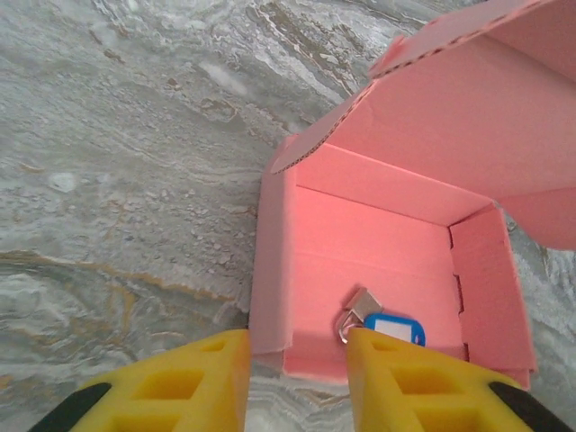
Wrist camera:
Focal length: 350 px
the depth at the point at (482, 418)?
5.6 centimeters

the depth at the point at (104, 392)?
6.1 centimeters

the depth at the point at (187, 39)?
22.5 centimeters

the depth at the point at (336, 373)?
15.1 centimeters

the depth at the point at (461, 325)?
23.0 centimeters

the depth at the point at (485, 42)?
10.1 centimeters

